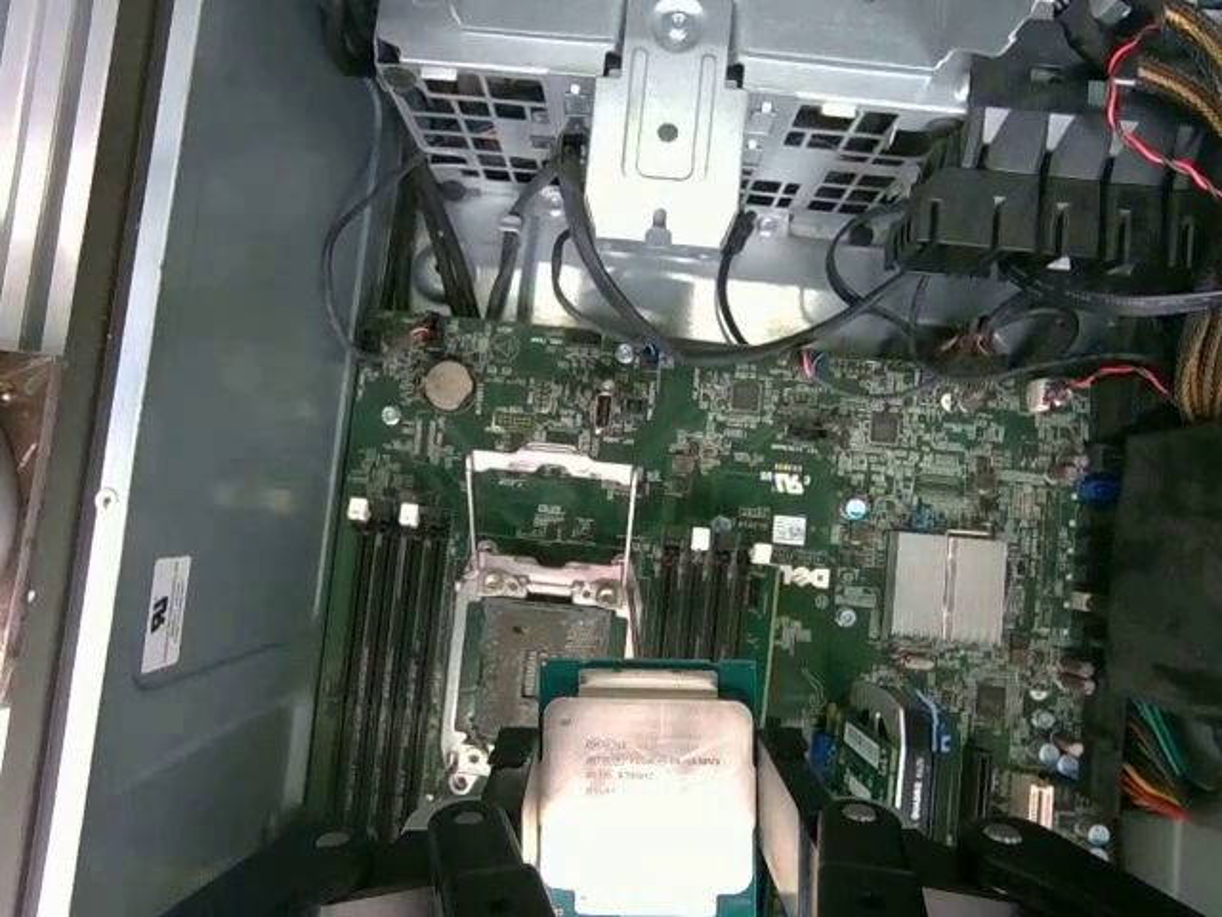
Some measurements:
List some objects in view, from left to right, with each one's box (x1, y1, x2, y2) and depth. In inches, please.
1. green motherboard: [307, 317, 1115, 841]; 11.7 in
2. black cable: [319, 151, 426, 363]; 11.9 in
3. black memory slot: [334, 529, 380, 823]; 12.0 in
4. black memory slot: [346, 531, 397, 823]; 12.1 in
5. perforated metal drive cage: [378, 0, 1050, 239]; 9.6 in
6. black memory slot: [391, 529, 447, 827]; 12.1 in
7. black cable: [405, 136, 479, 317]; 13.0 in
8. black cable: [487, 164, 556, 321]; 13.2 in
9. black memory slot: [647, 546, 680, 657]; 12.0 in
10. black cable: [714, 210, 756, 346]; 12.6 in
11. black memory slot: [718, 550, 750, 659]; 11.9 in
12. black cable: [1002, 264, 1222, 317]; 9.4 in

